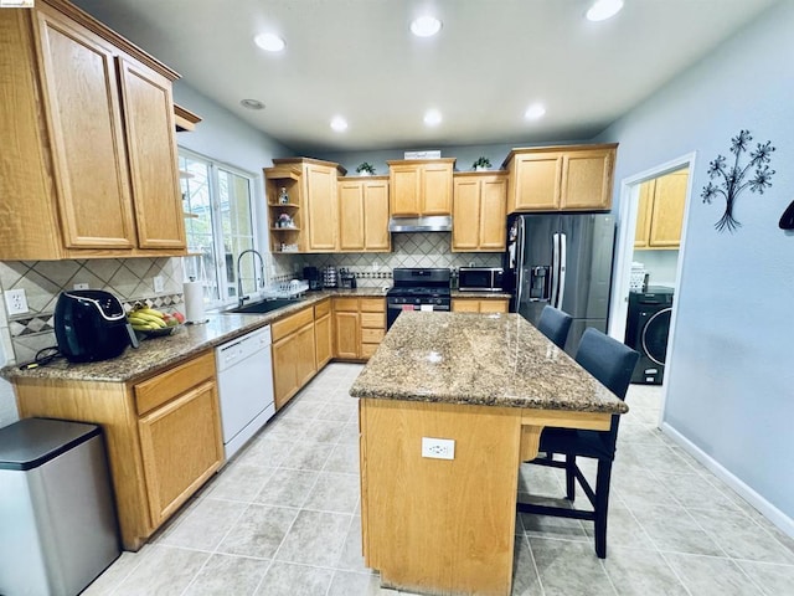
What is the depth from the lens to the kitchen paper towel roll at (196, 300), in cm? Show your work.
Edges: (191, 280), (197, 324)
True size parallel to the image plane ≈ 30.4 cm
Apparent size = √((197 − 191)² + (324 − 280)²) = 44 px
Focal length ≈ 330 px
Distance from the camera = focal length × true size ÷ apparent size = 330 × 30.4 ÷ 44 = 228.0 cm
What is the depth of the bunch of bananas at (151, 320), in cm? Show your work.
Edges: (128, 320), (181, 320)
True size parallel to the image plane ≈ 30.4 cm
Apparent size = 181 − 128 = 53 px
Distance from the camera = focal length × true size ÷ apparent size = 330 × 30.4 ÷ 53 = 189.3 cm
